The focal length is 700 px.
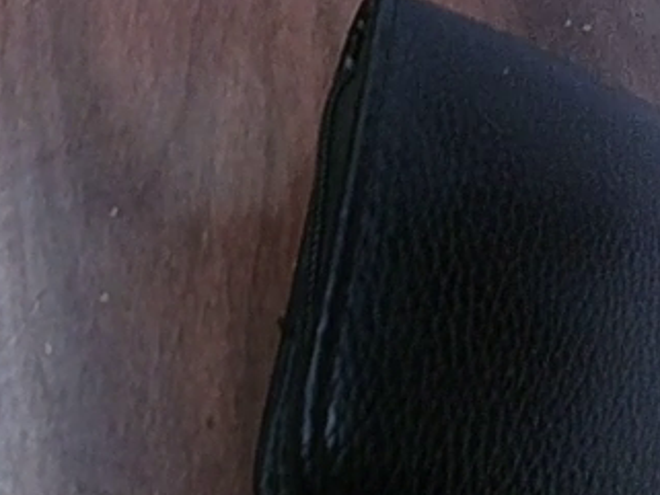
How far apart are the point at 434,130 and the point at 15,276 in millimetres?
77

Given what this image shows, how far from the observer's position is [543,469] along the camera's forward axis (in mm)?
91

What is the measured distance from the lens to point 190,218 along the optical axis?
128 mm

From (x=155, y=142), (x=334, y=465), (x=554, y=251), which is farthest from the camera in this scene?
(x=155, y=142)

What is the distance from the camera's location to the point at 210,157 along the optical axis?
0.132m

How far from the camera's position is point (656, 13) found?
0.601ft

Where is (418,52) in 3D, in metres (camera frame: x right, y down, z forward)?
(0.015, -0.033, 0.115)

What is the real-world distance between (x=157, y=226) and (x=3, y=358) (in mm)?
37

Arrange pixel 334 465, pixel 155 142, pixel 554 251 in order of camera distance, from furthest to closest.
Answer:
pixel 155 142
pixel 554 251
pixel 334 465

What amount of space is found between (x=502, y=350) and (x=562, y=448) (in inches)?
0.66

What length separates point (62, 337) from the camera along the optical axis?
11.6cm

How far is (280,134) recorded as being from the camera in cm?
13.8

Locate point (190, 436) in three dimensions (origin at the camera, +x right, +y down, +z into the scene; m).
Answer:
(-0.024, 0.033, 0.118)

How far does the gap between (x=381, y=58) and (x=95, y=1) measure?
0.211ft

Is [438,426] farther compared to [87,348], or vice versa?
[87,348]

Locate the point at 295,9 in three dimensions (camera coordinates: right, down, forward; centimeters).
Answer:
(-0.7, -5.2, 14.7)

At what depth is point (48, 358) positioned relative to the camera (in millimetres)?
114

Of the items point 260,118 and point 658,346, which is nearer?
point 658,346

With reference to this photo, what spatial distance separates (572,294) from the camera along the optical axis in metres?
0.104

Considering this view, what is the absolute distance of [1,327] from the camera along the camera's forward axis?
0.113 metres

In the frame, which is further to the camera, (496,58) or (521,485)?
(496,58)

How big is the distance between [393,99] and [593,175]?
0.037 metres

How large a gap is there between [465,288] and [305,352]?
2.5cm
